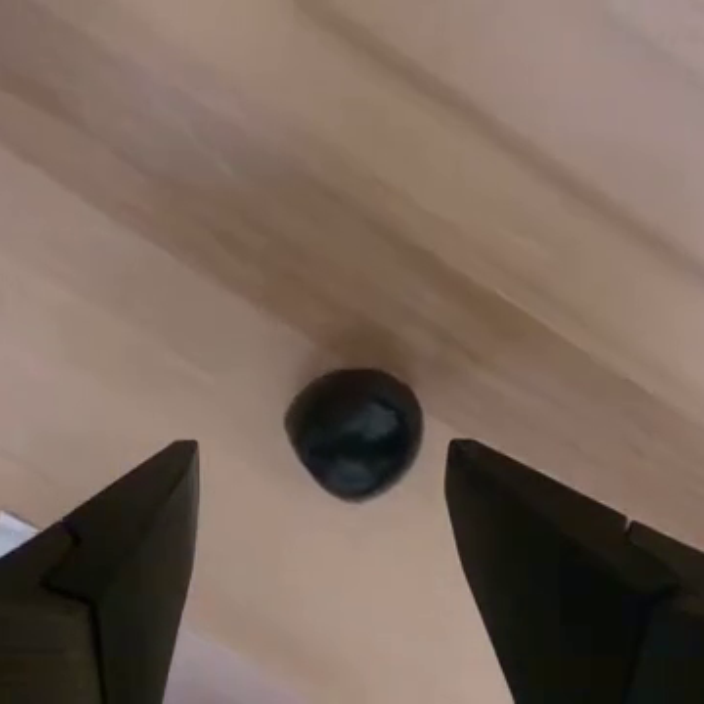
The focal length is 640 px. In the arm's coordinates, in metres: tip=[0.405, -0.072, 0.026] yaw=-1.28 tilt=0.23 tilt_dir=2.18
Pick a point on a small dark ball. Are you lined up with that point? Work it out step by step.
Small dark ball: pixel (352, 417)
Where the gripper would land: (345, 434)
Offset right in the image ≈ 0.001 m
Offset up in the image ≈ 0.003 m
Image right, in the arm's axes = (cos(yaw), sin(yaw)) = (cos(-1.28), sin(-1.28)) = (0.287, -0.958)
Image up, in the arm's axes = (-sin(yaw), cos(yaw)) = (0.958, 0.287)
Move = offset right · image right + offset up · image up = 0.001 · (0.287, -0.958) + 0.003 · (0.958, 0.287) = (0.003, 0.000) m
Target = tip + move = (0.405, -0.072) + (0.003, 0.000) = (0.408, -0.072) m
Distance to move = √(0.003² + 0.000²) = 0.003 m
Lined up (within 0.02 m)? 0.003 < 0.02, so yes
